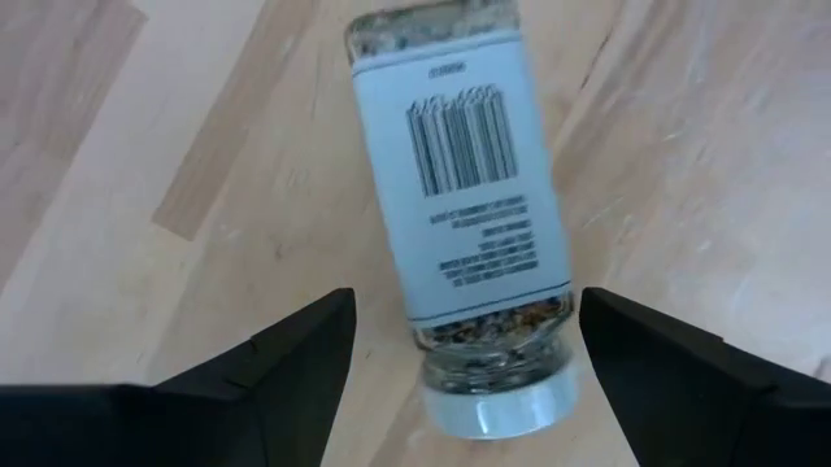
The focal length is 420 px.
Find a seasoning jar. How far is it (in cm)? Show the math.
Position in the image: (460, 160)
Edge pixels: (388, 236), (555, 200)
Span in the image = sqrt((555 - 388)^2 + (236 - 200)^2) = 171 px
Actual span ≈ 4.1 cm
Depth = focal length * actual span / span in the image = 420 * 4.1 / 171 = 10.1 cm
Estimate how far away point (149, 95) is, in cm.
13.2
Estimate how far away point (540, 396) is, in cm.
10.1
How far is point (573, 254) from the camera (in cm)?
14.6
